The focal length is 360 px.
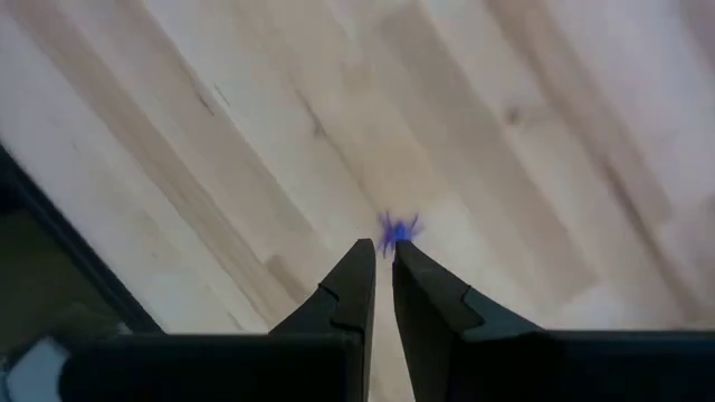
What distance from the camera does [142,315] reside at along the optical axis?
0.265 m

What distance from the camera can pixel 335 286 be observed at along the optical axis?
74mm

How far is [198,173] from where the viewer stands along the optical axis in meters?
0.240

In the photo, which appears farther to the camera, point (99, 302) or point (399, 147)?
point (99, 302)

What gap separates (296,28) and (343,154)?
0.080m

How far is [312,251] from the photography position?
0.245m

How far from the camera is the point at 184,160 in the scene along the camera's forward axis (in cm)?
23.9

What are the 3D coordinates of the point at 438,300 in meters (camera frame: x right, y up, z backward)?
(0.016, -0.019, -0.069)

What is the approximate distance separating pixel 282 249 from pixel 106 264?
131mm

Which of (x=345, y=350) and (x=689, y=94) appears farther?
(x=689, y=94)

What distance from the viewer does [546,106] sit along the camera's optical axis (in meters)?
0.214

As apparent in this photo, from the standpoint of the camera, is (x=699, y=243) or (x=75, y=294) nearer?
(x=699, y=243)

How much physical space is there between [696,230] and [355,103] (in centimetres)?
22.4

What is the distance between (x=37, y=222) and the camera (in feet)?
0.841

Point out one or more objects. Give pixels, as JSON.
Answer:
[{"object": "spider", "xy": [397, 233]}]

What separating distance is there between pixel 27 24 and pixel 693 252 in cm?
44.4

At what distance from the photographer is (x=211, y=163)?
0.238 m

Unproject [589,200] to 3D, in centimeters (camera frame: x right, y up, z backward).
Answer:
(14.5, -0.1, -22.3)
